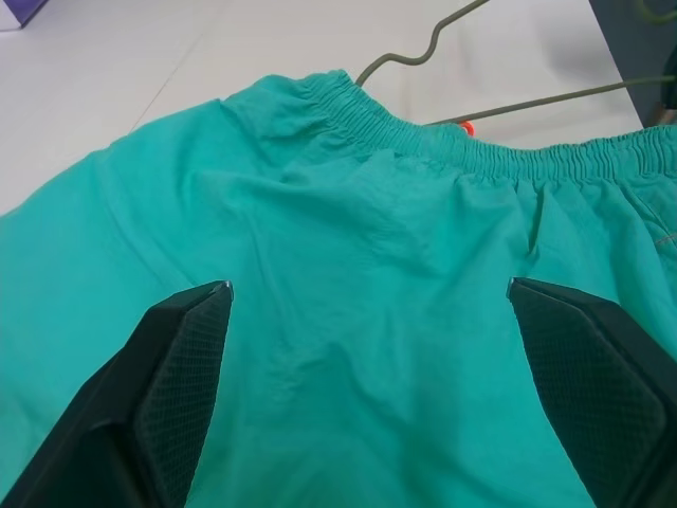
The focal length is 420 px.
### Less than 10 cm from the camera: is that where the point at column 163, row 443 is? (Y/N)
Y

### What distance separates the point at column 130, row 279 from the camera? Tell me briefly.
Maybe 21.8 cm.

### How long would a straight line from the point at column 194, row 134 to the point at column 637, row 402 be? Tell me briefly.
roughly 26.6 cm

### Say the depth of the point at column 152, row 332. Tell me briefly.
Around 7.1 cm.

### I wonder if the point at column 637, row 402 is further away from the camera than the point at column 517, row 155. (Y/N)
N

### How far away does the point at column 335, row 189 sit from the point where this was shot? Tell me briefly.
Its depth is about 22.4 cm.

